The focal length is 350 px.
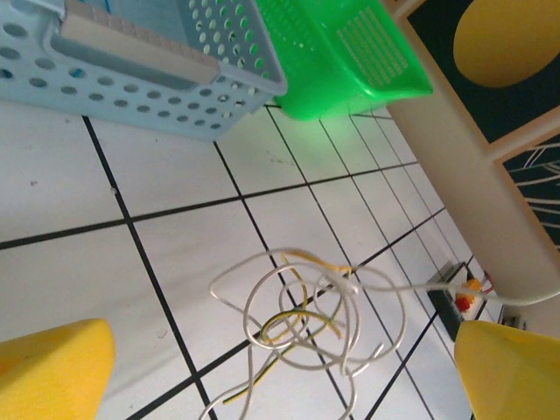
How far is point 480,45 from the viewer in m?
0.637

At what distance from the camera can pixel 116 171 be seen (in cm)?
22.0

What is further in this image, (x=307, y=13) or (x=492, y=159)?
(x=492, y=159)

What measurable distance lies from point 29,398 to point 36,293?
0.118m

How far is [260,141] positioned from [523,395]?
30.0 centimetres

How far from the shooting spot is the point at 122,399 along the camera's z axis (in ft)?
0.543

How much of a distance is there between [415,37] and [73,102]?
0.701 m

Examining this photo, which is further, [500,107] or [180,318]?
[500,107]

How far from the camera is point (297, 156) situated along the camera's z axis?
0.377m

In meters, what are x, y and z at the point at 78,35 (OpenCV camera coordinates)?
(-0.089, -0.078, 0.152)

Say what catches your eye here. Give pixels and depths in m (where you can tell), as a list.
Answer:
- blue basket (132, 97): 0.214 m
- cables (306, 316)

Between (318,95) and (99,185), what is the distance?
0.783 feet

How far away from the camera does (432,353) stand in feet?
1.239

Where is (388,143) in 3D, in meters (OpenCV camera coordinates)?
(0.190, -0.118, 0.597)

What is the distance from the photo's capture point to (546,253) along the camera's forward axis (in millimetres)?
623

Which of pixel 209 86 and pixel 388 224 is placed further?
pixel 388 224

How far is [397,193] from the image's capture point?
52.0cm

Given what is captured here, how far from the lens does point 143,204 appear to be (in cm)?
22.2
